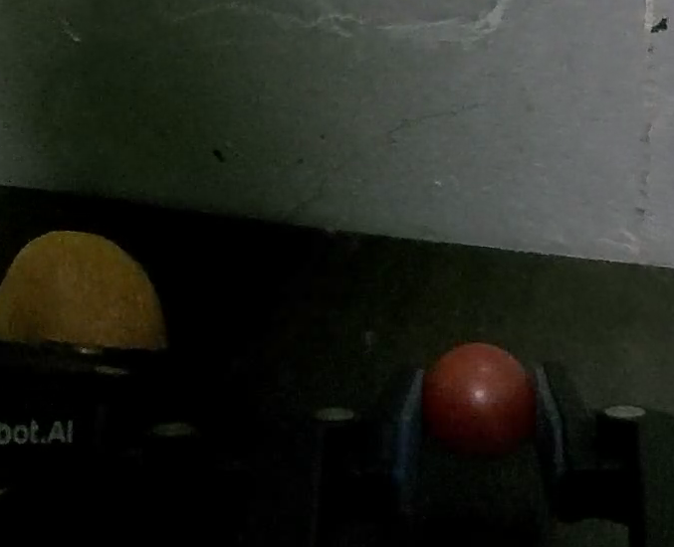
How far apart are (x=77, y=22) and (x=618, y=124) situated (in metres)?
0.18

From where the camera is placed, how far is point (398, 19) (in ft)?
0.62

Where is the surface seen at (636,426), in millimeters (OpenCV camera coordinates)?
(37, 20, 87)

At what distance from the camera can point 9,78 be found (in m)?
0.27

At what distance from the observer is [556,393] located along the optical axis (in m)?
0.11

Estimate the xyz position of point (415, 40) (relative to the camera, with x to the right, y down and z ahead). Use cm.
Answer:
(2.0, -6.3, 19.2)

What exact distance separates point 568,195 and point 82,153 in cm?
19.2

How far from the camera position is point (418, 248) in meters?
0.24

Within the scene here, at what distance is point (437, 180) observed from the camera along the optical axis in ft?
0.73

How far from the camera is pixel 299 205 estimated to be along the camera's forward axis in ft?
0.84

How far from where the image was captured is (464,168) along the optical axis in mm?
215

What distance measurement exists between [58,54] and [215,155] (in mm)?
74

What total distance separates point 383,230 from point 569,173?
70 mm

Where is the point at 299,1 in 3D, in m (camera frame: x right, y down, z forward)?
(-0.013, -0.076, 0.199)

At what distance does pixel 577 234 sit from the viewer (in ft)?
0.70

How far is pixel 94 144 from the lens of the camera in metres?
0.28
